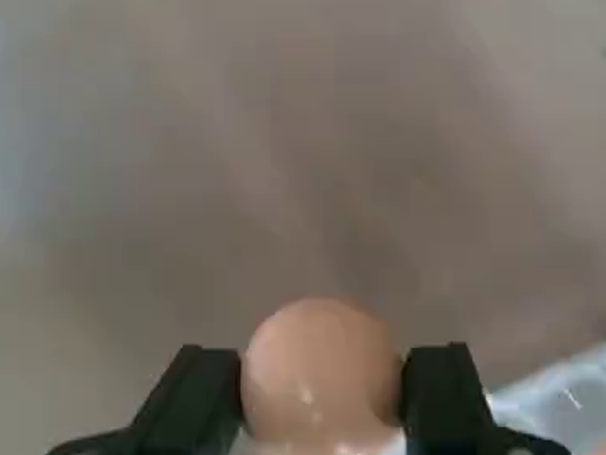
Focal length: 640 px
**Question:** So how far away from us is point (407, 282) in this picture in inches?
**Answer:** roughly 13.9 in

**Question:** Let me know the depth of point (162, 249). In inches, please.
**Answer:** roughly 15.2 in

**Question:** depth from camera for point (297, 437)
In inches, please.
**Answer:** roughly 5.0 in

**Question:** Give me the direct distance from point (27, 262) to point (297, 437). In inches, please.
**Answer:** roughly 13.2 in

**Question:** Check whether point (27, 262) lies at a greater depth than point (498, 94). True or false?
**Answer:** true

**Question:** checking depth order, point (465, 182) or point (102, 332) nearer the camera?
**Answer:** point (465, 182)

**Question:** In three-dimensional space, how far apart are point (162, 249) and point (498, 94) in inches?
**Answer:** roughly 8.3 in

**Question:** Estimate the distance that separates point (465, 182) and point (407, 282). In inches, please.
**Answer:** roughly 2.6 in

